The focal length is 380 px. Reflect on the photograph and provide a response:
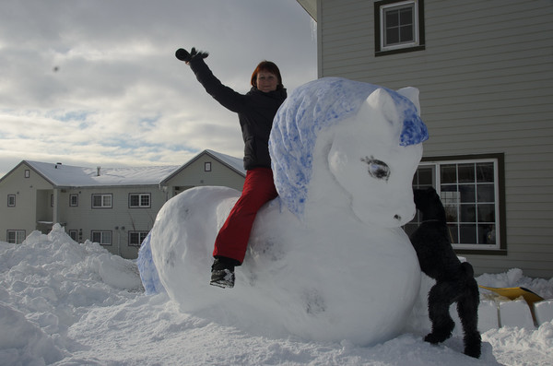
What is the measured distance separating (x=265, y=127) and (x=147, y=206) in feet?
54.0

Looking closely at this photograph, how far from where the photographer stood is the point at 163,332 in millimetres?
2156

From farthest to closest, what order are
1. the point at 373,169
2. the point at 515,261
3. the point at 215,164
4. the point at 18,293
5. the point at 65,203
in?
the point at 65,203, the point at 215,164, the point at 515,261, the point at 18,293, the point at 373,169

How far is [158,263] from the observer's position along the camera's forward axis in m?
2.52

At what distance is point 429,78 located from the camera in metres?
6.66

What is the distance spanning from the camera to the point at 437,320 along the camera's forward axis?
182 cm

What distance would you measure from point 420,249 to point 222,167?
14097 mm

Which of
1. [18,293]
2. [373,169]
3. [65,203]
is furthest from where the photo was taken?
[65,203]

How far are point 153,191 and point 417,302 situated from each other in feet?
54.7

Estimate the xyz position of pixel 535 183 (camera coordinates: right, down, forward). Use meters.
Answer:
(4.04, 0.00, 5.93)

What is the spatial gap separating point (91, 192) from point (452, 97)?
1756 centimetres

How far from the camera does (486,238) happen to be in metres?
6.28

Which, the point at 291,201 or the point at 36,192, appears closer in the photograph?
the point at 291,201

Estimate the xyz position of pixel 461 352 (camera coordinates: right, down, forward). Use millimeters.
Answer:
(894, 820, 1841)

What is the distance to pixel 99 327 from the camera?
237 cm

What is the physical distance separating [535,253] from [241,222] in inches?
231

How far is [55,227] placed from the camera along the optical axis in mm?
9406

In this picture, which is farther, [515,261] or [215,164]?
[215,164]

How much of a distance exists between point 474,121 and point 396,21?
2365 mm

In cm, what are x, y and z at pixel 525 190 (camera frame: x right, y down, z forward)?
(392, 12, 599)

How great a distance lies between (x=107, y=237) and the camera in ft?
61.3

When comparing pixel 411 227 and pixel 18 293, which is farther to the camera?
pixel 411 227

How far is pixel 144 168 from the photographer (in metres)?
20.3
